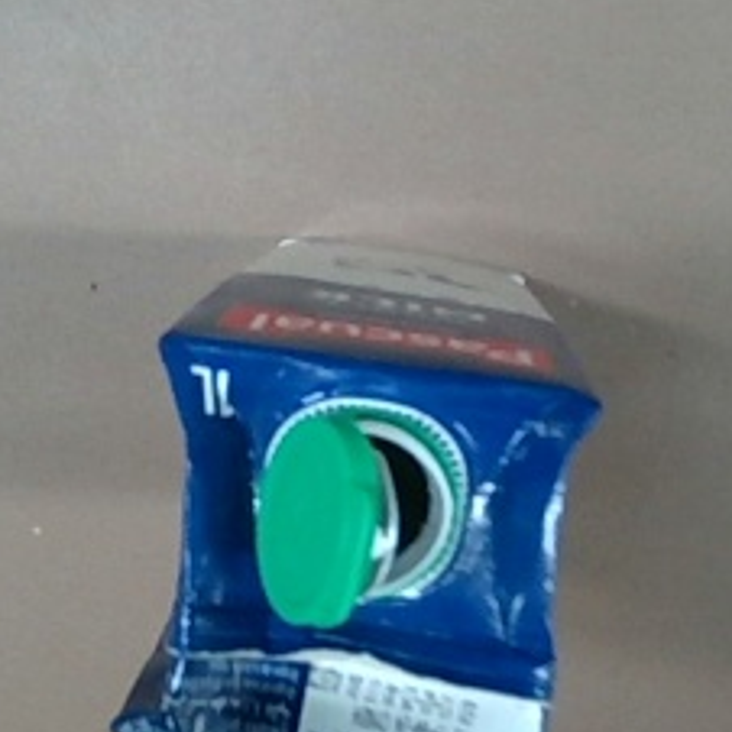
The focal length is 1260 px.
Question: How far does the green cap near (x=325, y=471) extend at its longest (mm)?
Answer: About 29 millimetres.

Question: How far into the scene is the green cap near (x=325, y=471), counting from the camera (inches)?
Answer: About 6.9 inches.

